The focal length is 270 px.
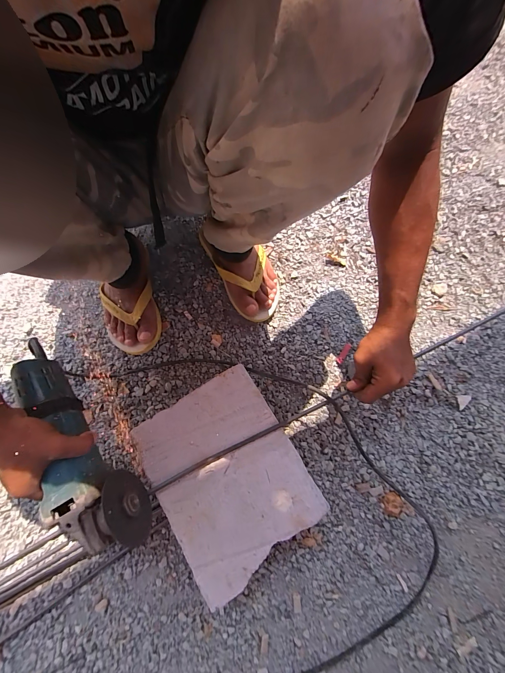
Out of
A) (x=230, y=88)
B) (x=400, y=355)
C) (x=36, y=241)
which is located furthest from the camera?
(x=400, y=355)

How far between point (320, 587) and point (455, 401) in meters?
0.365

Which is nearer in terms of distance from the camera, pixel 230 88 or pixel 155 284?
pixel 230 88

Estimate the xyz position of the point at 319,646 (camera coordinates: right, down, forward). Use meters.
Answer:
(0.094, 0.439, 0.378)

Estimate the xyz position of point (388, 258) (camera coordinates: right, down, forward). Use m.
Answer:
(0.184, -0.105, 0.359)

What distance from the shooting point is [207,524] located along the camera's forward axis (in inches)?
14.11

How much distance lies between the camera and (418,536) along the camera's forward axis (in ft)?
1.344

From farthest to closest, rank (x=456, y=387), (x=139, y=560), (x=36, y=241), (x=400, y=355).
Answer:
(x=456, y=387) → (x=139, y=560) → (x=400, y=355) → (x=36, y=241)

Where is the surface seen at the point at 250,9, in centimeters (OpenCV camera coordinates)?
(-0.1, -14.2, 11.6)

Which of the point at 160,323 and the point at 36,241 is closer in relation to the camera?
the point at 36,241

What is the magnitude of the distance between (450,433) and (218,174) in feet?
1.696

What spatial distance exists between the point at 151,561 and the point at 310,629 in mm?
251

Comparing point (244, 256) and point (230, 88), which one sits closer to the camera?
point (230, 88)

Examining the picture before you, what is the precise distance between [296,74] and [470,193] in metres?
0.681

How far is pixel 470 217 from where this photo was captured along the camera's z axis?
566 mm

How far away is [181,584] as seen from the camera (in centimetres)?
40.3

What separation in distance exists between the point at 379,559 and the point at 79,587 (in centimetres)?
45.8

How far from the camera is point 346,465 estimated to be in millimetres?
440

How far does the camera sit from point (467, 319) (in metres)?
0.507

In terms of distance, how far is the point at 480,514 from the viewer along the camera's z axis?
0.416 m

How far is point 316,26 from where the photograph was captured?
4.39 inches

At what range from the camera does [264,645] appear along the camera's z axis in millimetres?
379

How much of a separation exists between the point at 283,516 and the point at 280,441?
9.4 cm
